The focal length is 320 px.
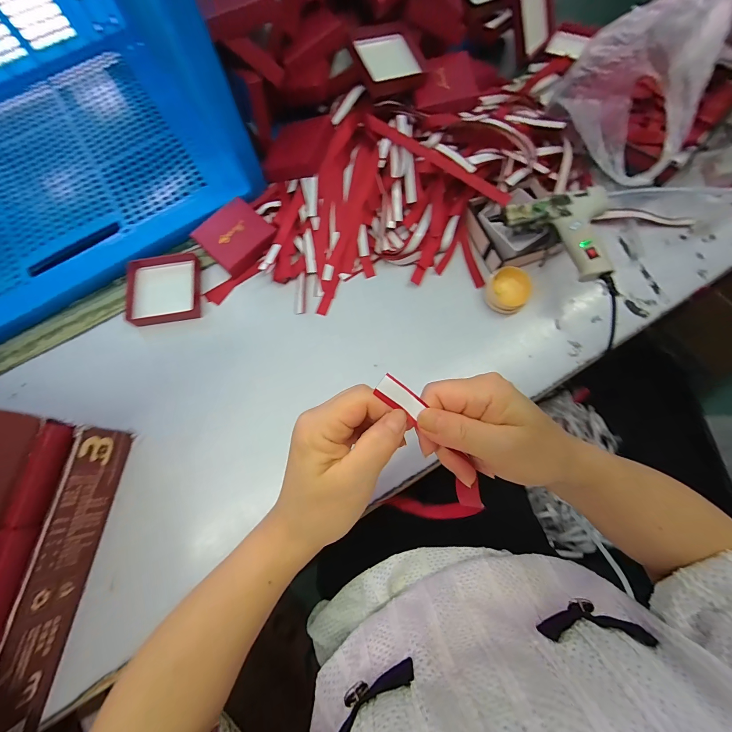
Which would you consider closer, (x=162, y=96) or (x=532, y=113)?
(x=532, y=113)

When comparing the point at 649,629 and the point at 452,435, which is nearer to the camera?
the point at 452,435

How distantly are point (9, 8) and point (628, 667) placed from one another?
112.1 centimetres

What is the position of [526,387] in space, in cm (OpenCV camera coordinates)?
(19.6, 2.6, 38.7)

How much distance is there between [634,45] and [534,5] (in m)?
0.298

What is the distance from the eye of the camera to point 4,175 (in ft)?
1.670

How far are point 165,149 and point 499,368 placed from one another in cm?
61.7

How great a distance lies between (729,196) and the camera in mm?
373

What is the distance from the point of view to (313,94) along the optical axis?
45.0 cm

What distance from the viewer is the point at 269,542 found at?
0.600 ft

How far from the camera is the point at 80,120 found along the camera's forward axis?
0.538 m

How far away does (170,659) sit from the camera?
0.603ft

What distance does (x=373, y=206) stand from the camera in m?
0.434

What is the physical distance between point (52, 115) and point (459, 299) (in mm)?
757

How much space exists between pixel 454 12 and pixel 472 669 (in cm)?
77.5

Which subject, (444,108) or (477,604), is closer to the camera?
(477,604)

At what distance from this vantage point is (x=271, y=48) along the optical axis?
0.436 m

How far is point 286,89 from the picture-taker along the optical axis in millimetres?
441

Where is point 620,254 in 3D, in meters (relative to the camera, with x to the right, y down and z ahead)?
(0.350, -0.154, 0.435)

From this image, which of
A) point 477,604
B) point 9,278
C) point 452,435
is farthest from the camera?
point 9,278

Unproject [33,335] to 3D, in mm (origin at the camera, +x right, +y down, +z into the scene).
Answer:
(-464, -43, 441)

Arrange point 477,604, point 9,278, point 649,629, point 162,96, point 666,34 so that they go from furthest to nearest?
point 162,96 → point 9,278 → point 666,34 → point 477,604 → point 649,629

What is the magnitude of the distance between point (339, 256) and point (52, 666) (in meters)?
0.544
